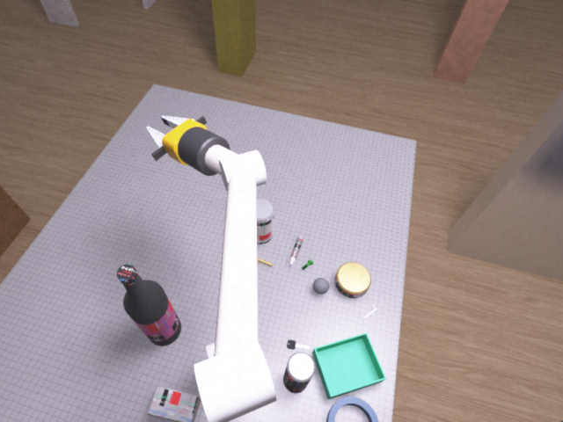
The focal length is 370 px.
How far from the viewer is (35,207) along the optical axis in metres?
1.936

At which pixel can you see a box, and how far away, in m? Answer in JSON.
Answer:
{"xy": [174, 405], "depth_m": 0.722}

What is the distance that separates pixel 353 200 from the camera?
108.3 cm

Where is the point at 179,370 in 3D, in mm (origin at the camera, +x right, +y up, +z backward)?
(-220, -345, -794)

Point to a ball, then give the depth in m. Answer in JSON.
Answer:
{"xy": [320, 286], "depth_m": 0.883}

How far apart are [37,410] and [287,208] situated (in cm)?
72.7

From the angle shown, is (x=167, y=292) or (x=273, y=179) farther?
(x=273, y=179)

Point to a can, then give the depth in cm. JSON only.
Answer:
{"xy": [353, 280], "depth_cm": 89.9}

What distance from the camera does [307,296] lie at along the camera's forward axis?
90.6 cm

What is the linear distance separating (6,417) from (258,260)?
608mm

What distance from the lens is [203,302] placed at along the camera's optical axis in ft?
2.896

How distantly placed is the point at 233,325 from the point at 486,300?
1769 millimetres

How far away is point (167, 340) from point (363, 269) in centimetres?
48.6

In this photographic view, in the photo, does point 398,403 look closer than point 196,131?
No

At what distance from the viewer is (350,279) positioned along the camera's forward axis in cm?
90.0

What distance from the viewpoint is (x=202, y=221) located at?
1.015m

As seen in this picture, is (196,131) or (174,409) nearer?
(196,131)

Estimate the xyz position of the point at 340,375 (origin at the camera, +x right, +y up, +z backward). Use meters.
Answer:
(0.128, -0.357, -0.804)

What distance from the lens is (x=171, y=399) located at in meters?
0.728

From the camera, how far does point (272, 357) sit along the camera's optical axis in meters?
0.820
